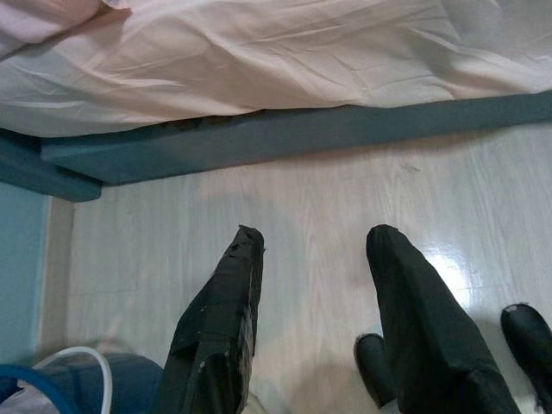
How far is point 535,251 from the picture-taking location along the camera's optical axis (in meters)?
0.604

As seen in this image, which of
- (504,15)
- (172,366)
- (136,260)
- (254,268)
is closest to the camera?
(172,366)

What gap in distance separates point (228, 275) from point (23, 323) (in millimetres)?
772

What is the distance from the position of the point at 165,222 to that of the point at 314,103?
0.446m

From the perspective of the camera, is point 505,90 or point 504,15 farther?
point 505,90

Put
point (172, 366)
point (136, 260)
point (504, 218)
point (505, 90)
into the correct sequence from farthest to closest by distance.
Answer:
point (136, 260), point (504, 218), point (505, 90), point (172, 366)

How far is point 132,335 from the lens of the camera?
704mm

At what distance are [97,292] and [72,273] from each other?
0.078 meters

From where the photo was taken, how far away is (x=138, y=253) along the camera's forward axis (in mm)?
743

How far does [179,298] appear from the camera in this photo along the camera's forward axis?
70.5 cm

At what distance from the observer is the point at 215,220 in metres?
0.730

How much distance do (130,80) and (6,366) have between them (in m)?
0.388

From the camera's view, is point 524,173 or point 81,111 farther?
point 524,173

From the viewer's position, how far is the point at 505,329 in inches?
23.43

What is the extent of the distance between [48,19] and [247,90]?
0.687 feet

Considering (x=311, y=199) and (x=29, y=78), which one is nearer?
(x=29, y=78)

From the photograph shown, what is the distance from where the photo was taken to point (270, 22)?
0.340 metres

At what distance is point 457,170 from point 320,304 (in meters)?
0.366

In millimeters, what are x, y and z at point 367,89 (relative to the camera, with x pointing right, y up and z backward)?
(107, 146, -434)

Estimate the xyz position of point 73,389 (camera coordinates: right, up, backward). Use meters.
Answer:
(-0.273, -0.240, -0.455)

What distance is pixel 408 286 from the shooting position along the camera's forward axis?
2.99 inches

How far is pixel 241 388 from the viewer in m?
0.070

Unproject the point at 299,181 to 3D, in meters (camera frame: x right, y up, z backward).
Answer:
(0.037, 0.052, -0.716)
